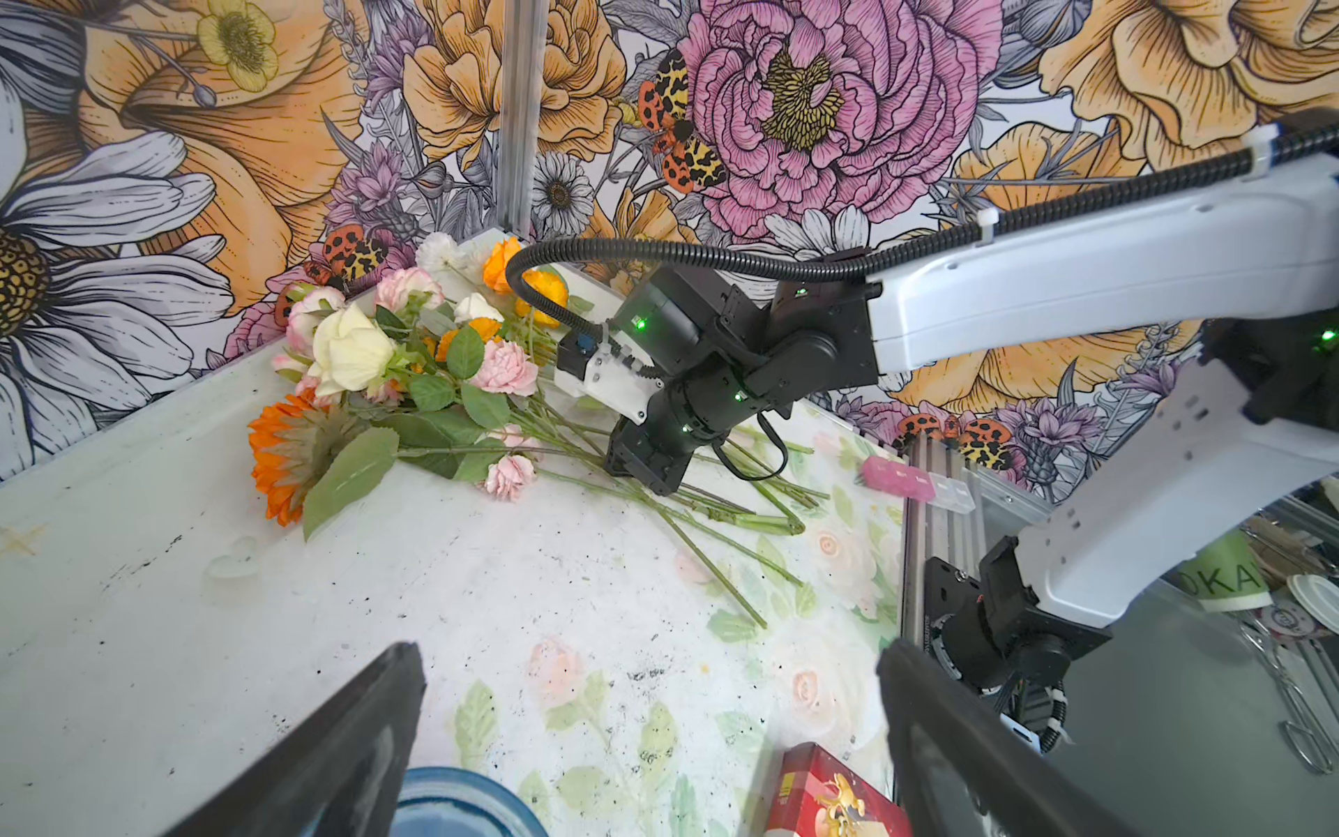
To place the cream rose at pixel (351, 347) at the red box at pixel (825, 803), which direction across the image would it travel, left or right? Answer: Right
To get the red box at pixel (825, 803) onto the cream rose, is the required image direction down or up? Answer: Up
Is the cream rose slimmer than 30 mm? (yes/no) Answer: No
